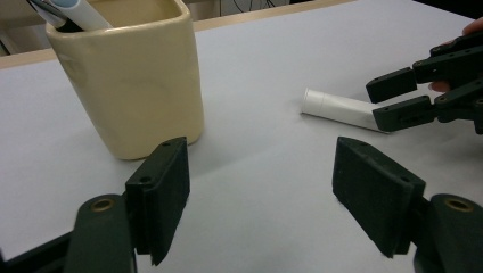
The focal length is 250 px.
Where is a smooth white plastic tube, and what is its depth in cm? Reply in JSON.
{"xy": [349, 110], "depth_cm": 23.9}
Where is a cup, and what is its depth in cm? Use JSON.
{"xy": [130, 63], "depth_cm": 14.8}
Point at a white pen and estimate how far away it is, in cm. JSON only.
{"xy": [92, 24], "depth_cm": 13.3}
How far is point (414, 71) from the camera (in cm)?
23.1
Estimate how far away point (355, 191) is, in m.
0.09
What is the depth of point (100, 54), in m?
0.14
